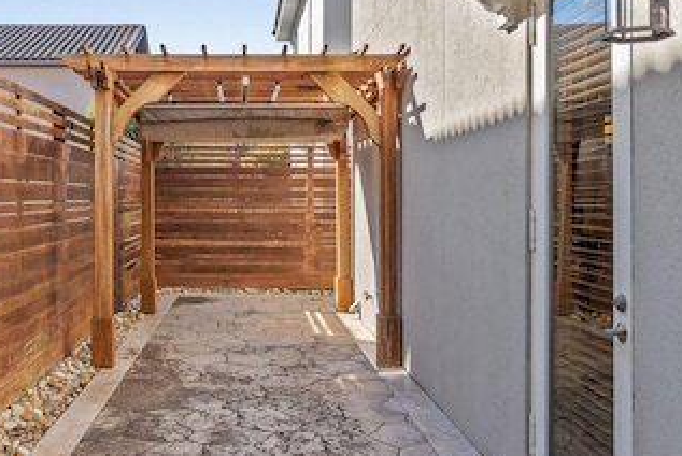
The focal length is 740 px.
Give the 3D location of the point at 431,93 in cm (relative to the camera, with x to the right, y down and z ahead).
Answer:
(78, -119, 666)

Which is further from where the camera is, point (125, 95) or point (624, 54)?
point (125, 95)

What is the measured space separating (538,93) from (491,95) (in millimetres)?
708

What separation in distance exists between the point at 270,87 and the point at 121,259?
3.37 metres

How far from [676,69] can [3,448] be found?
15.4 feet

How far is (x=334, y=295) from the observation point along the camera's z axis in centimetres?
1256

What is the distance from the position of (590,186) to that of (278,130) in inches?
260

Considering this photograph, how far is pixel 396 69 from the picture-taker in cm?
798

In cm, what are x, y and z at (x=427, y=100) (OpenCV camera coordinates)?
(76, -116, 682)

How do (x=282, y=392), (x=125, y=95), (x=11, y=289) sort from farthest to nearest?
(x=125, y=95), (x=282, y=392), (x=11, y=289)

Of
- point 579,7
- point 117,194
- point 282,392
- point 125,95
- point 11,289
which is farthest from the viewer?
point 117,194

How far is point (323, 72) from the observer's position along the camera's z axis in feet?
25.7

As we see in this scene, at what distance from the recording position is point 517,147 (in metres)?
4.56

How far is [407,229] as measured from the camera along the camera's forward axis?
7747 mm

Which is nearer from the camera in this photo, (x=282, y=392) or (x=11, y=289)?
(x=11, y=289)

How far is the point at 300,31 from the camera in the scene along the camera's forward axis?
58.9 ft

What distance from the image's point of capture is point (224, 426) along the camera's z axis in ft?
19.2

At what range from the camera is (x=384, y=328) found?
799 cm

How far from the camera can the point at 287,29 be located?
20.5 m

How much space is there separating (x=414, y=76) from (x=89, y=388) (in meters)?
4.34

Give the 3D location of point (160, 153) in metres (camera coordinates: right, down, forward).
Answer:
(-3.08, -1.26, 12.30)

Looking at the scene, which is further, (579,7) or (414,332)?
(414,332)

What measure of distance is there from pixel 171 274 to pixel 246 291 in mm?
1411
